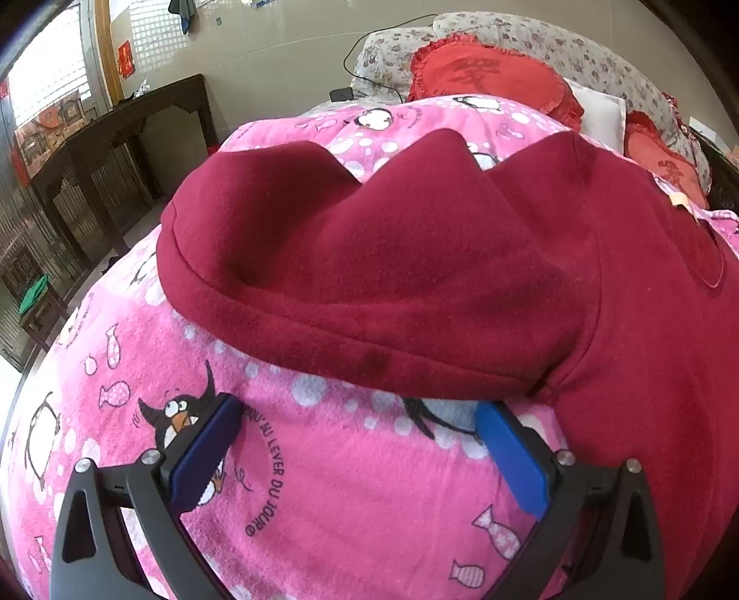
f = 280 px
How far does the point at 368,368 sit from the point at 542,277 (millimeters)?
Around 75 millimeters

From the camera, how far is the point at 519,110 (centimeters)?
Around 19.3 centimeters

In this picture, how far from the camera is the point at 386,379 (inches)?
Around 3.5 inches

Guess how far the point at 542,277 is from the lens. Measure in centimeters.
Around 9.2 centimeters

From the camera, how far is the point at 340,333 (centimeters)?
Around 9.2 centimeters

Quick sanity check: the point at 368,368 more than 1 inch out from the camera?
Yes

